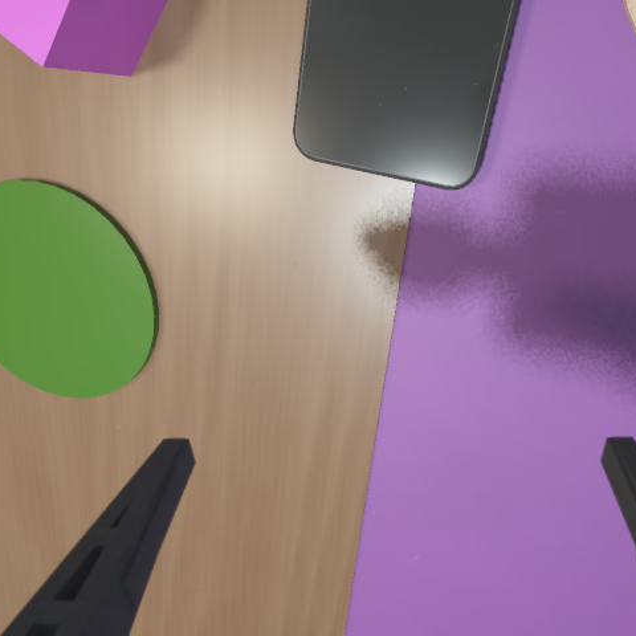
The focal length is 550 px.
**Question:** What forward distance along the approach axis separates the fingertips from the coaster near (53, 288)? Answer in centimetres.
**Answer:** 13.5 centimetres

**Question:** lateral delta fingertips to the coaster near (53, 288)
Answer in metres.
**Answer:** left: 0.156 metres

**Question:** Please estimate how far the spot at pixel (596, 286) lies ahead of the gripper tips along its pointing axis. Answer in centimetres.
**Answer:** 10.1 centimetres

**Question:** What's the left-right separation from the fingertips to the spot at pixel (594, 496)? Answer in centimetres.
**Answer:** right: 8.6 centimetres

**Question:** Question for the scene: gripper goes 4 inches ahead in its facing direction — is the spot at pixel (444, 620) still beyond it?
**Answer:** no

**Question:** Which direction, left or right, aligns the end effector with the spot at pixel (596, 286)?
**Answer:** right

